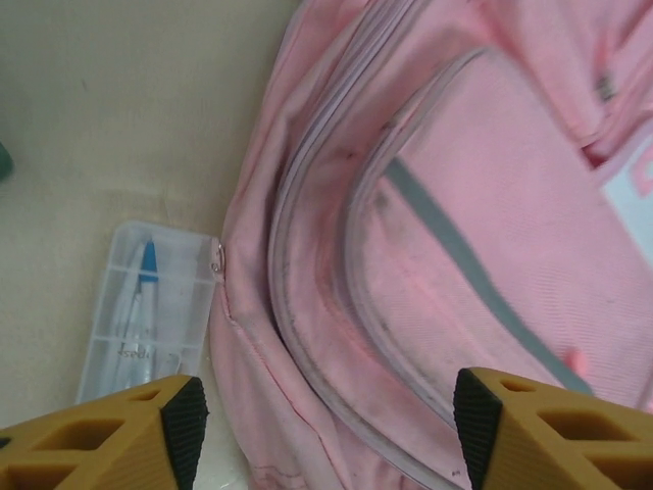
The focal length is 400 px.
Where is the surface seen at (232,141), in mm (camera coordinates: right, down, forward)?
(-42, -48, 186)

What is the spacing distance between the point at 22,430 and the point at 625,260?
26.4 centimetres

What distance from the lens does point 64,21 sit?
0.516 feet

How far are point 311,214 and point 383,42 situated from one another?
0.075 meters

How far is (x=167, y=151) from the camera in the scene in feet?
0.570

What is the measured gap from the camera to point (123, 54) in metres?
0.166

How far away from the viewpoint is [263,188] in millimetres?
152

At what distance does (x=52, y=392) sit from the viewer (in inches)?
6.09

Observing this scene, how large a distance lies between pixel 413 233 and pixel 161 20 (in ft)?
0.465

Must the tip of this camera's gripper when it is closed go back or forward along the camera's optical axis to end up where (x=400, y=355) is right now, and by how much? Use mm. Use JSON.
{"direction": "forward", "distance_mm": 56}

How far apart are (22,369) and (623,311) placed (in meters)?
0.287

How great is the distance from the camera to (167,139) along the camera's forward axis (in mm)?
174

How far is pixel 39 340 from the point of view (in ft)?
0.502

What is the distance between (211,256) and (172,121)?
6.1cm

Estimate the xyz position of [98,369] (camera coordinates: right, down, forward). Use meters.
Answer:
(-0.092, 0.051, 0.162)

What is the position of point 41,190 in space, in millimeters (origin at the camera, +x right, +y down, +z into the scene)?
(-109, -21, 154)

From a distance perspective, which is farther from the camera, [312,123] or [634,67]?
[634,67]

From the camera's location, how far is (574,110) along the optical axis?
0.196 m

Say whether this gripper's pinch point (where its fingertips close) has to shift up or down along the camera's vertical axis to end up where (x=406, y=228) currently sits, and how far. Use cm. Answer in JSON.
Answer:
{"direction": "up", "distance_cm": 4.1}

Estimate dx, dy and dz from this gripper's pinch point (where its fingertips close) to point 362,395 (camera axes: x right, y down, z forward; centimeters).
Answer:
(1.3, 2.2, 5.7)

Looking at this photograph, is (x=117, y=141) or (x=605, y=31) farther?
(x=605, y=31)

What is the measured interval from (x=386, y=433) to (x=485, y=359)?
5.5 cm

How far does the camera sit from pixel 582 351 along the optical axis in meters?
0.207

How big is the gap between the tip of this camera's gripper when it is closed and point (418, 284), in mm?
71
